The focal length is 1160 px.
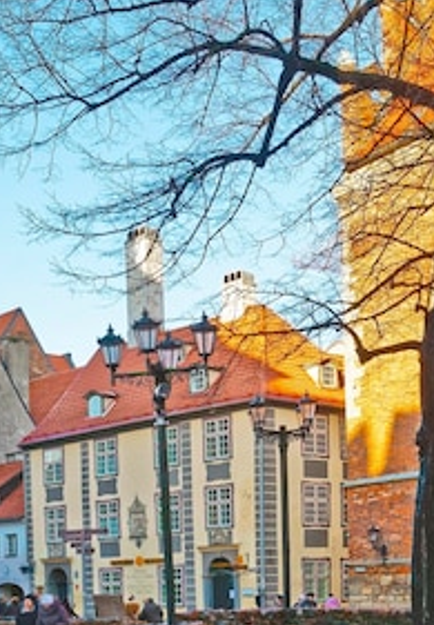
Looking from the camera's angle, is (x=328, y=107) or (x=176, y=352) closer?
(x=328, y=107)

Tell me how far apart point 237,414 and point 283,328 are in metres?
27.0

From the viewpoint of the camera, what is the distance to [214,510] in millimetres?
44639

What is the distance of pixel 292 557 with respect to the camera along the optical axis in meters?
43.3

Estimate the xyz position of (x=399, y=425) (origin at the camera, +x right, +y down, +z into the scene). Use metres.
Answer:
(4.85, 3.05, 31.31)

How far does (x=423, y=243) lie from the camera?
86.1 feet

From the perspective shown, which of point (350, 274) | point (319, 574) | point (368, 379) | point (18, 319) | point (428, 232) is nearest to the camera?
point (350, 274)

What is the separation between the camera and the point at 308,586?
4381 centimetres

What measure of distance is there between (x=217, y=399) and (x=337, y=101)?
117 ft

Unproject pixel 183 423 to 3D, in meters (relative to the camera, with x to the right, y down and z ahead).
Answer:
(-1.34, 4.50, 46.77)

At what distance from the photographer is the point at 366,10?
11.6 metres

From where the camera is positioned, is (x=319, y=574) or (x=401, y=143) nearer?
(x=401, y=143)

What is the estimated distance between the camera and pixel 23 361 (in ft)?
197

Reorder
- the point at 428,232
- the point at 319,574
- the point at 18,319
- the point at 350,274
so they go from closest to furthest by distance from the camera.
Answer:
the point at 350,274 → the point at 428,232 → the point at 319,574 → the point at 18,319

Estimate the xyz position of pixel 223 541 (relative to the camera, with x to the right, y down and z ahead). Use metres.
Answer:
(0.28, 8.75, 43.93)

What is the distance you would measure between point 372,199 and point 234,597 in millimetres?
33291

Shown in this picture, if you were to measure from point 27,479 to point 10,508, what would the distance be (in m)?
2.21

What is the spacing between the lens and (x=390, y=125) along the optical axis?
1085 cm

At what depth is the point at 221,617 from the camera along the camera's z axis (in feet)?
69.8

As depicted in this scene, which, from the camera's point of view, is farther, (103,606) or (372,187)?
(103,606)

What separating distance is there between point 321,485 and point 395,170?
36.0 meters

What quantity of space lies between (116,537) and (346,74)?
3796 cm

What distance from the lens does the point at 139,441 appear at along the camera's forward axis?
48.0 m
